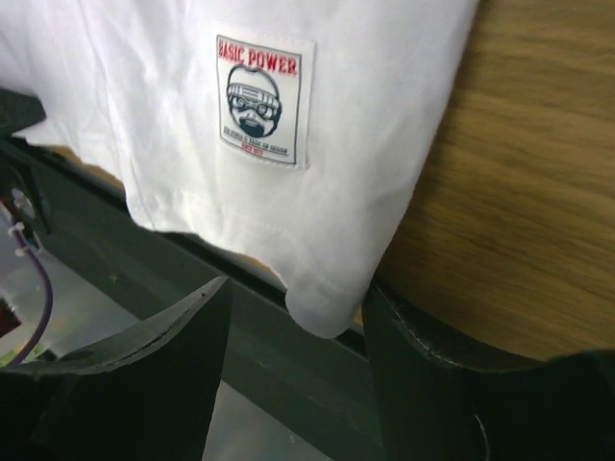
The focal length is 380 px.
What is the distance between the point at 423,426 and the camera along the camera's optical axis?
0.072 meters

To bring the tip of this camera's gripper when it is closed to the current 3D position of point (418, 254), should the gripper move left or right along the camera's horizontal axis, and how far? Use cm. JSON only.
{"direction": "right", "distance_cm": 4.2}

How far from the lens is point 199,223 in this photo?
0.173m

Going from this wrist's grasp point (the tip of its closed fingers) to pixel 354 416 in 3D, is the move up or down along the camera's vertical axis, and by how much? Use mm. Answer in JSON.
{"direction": "down", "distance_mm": 82}

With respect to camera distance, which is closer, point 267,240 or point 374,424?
point 267,240

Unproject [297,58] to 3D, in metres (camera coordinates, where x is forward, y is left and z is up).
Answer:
(0.106, 0.003, 0.049)

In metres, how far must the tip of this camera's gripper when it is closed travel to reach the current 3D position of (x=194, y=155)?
0.065

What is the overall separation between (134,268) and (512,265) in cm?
24.3

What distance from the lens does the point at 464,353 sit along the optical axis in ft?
0.236

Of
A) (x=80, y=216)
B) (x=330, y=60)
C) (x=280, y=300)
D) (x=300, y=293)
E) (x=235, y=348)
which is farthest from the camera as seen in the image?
(x=80, y=216)

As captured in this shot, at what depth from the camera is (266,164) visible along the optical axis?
13.2cm

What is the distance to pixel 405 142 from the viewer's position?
0.102 meters

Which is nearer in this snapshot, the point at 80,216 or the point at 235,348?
the point at 235,348

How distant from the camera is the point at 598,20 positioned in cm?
7.4

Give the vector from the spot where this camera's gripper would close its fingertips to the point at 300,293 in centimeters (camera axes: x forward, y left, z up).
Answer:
(0.1, -0.2, -0.5)

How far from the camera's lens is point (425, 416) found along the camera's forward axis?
0.070m

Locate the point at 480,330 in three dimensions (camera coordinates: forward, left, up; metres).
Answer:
(0.131, -0.060, -0.034)

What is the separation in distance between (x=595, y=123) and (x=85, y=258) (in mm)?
352

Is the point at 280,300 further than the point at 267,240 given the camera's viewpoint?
Yes

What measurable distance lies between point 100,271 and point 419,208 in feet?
0.951

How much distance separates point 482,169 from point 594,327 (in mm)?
57

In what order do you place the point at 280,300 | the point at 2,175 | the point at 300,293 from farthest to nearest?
the point at 2,175, the point at 280,300, the point at 300,293

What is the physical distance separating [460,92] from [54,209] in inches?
12.44

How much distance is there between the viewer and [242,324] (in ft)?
0.728

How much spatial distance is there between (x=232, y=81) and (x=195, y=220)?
0.236 feet

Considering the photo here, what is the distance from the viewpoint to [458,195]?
0.109 meters

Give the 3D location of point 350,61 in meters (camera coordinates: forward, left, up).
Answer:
(0.099, -0.011, 0.045)
